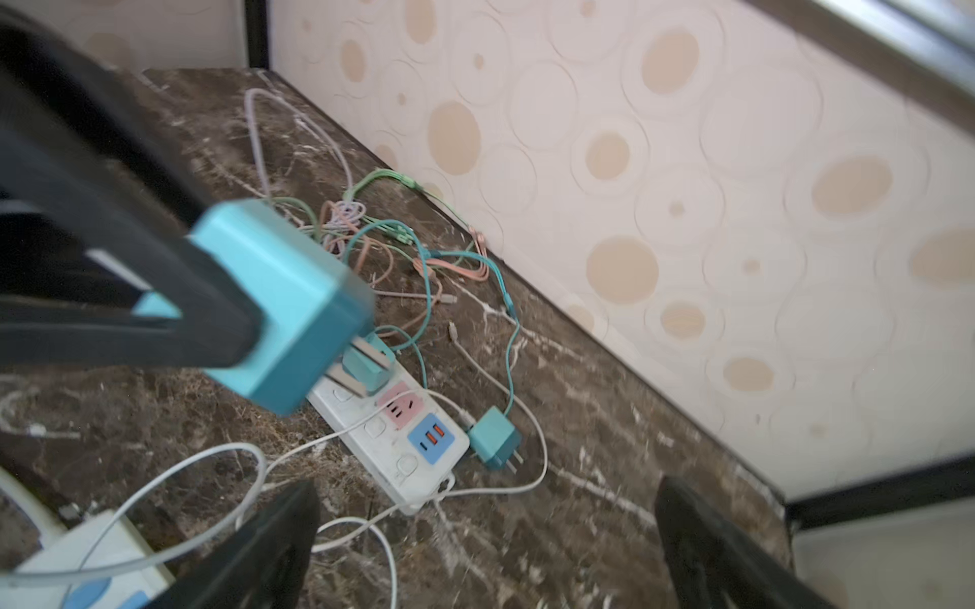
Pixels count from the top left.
so where's the teal charger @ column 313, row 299 relative to the camera? x, y, z please, in millimeters, axes x right, y down, z forward.
[-46, 0, 90]
Measured from the camera, what are the coordinates of the small white power strip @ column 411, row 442 along x right, y down, z forward? Please use millimeters.
[-68, 120, 308]
What is the 3D position of the plug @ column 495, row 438 relative to the camera, given as x, y, z in millimeters with axes x right, y down, z forward?
[9, 131, 344]
